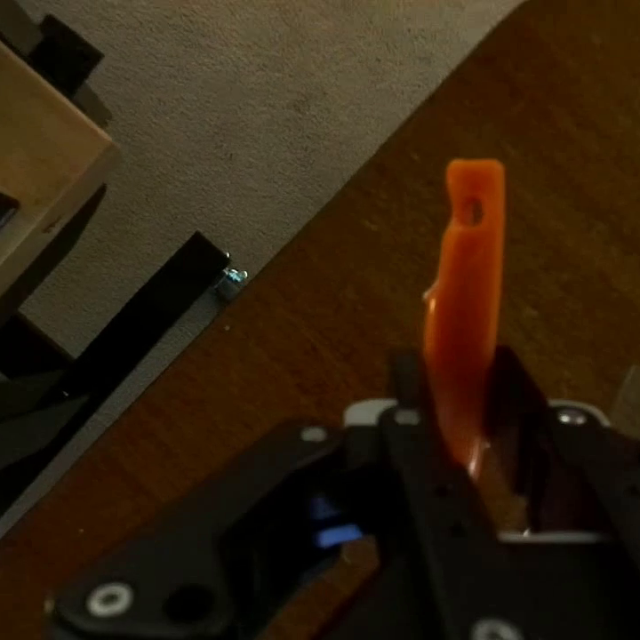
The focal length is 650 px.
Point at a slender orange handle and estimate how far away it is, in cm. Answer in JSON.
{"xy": [461, 327], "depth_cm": 15.5}
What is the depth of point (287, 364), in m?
0.34
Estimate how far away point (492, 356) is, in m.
0.16
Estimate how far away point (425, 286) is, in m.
0.34
